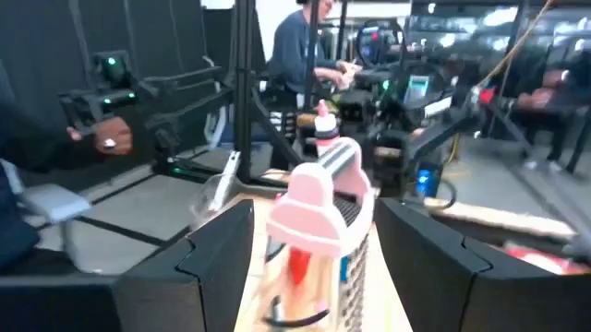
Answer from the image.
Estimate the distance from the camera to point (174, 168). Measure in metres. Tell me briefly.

Point (174, 168) appears at a camera distance of 0.83 metres.

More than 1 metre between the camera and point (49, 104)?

yep

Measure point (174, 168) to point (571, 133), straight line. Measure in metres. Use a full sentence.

Measured point to point, point (174, 168) and point (571, 133) are 4.60 metres apart.

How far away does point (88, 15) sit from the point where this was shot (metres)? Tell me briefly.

The camera is separated from point (88, 15) by 2.25 metres.

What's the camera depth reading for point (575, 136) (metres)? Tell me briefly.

The photo places point (575, 136) at a depth of 3.56 metres.

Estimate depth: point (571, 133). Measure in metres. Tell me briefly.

Point (571, 133) appears at a camera distance of 3.57 metres.

